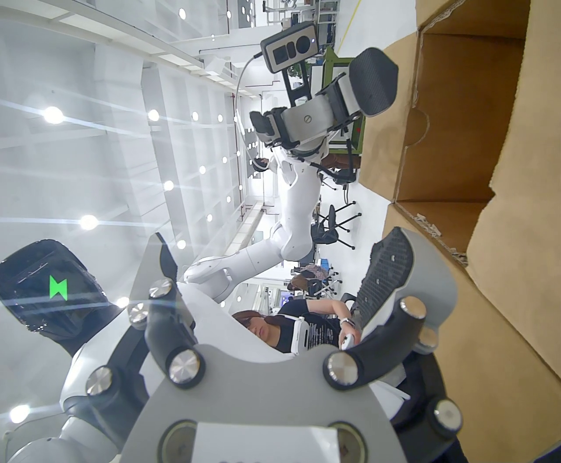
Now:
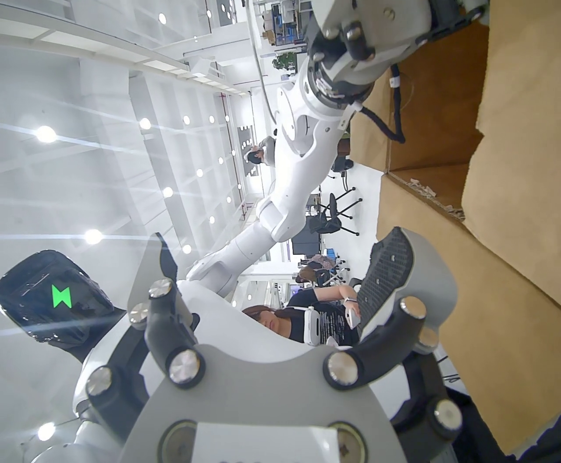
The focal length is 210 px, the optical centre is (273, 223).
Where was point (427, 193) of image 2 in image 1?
[432, 231]
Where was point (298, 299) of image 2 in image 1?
[290, 307]
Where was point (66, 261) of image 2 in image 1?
[66, 251]
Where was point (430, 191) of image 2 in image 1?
[436, 230]
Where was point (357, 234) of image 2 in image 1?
[353, 248]
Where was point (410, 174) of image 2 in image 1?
[417, 208]
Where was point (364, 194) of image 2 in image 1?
[364, 209]
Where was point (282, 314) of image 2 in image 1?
[272, 321]
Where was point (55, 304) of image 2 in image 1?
[51, 295]
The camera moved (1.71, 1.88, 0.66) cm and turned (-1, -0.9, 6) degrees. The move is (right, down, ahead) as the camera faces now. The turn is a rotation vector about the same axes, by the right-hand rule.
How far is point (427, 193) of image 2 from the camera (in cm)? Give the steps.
Match in image 1: (432, 231)
Lens distortion: too large to triangulate
Estimated depth ≈ 21.6 cm
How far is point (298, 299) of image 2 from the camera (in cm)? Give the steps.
Match in image 1: (290, 307)
Lens distortion: small
With the camera's turn undone = (290, 307) rotated by (1, 0.9, -6) degrees = (302, 301)
Disparity in x = 302 − 298 = 4 px, too small to triangulate
Estimated depth ≈ 123.2 cm
